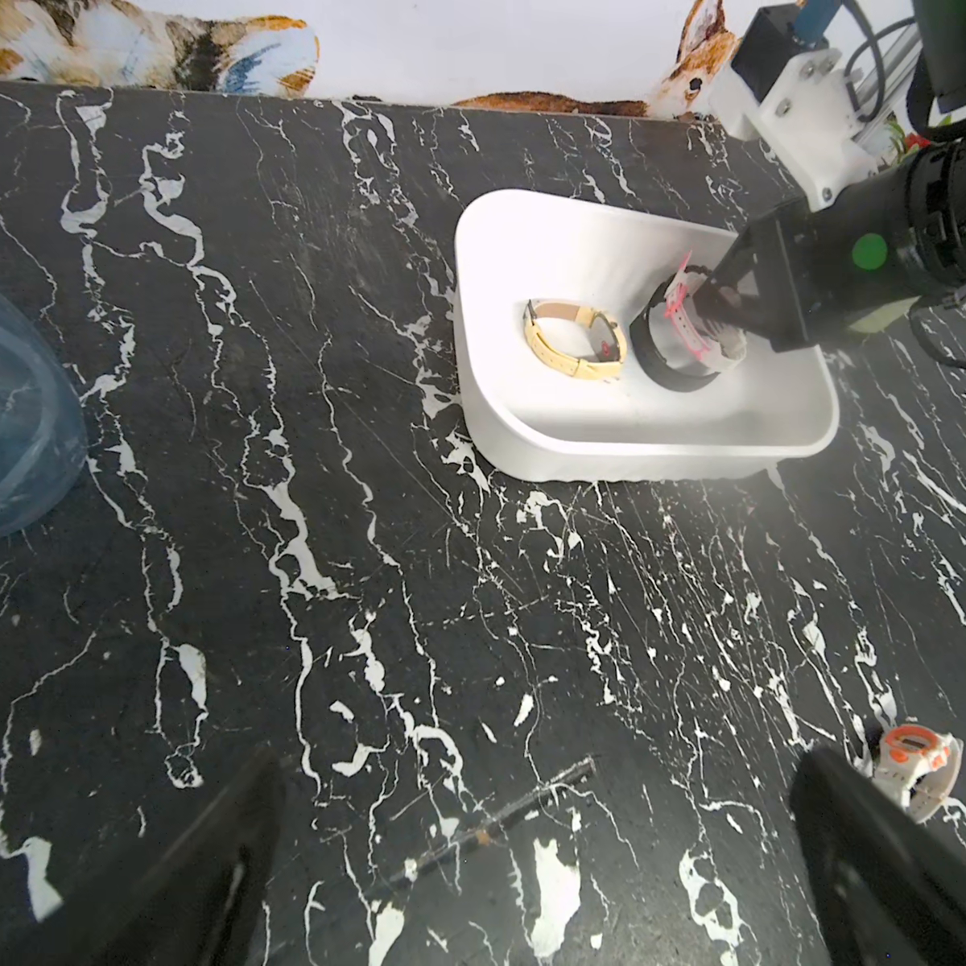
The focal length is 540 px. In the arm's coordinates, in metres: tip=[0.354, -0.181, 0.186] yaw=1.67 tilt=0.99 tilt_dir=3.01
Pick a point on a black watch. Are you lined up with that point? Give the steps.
Black watch: at (668, 374)
Spot straight below the gripper: (409, 775)
Error right in the picture ≈ 0.144 m
Error up in the picture ≈ 0.225 m
Picture right, in the arm's axes = (cos(yaw), sin(yaw)) = (cos(1.67), sin(1.67)) = (-0.099, 0.995)
Picture up, in the arm's axes = (-sin(yaw), cos(yaw)) = (-0.995, -0.099)
Move = error right × picture right + error up × picture up = 0.144 × (-0.099, 0.995) + 0.225 × (-0.995, -0.099) = (-0.238, 0.121) m
Target = tip + move = (0.354, -0.181) + (-0.238, 0.121) = (0.116, -0.060) m
Length of the move = √((-0.238)² + 0.121²) = 0.267 m
Lined up (within 0.02 m)? 0.267 ≥ 0.02, so no
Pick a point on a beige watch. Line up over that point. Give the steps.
Beige watch: at (574, 341)
Spot straight below the gripper: (409, 775)
Error right in the picture ≈ 0.080 m
Error up in the picture ≈ 0.243 m
Picture right, in the arm's axes = (cos(yaw), sin(yaw)) = (cos(1.67), sin(1.67)) = (-0.099, 0.995)
Picture up, in the arm's axes = (-sin(yaw), cos(yaw)) = (-0.995, -0.099)
Move = error right × picture right + error up × picture up = 0.080 × (-0.099, 0.995) + 0.243 × (-0.995, -0.099) = (-0.250, 0.056) m
Target = tip + move = (0.354, -0.181) + (-0.250, 0.056) = (0.104, -0.125) m
Length of the move = √((-0.250)² + 0.056²) = 0.256 m
Lined up before moving (within 0.02 m)? 0.256 ≥ 0.02, so no
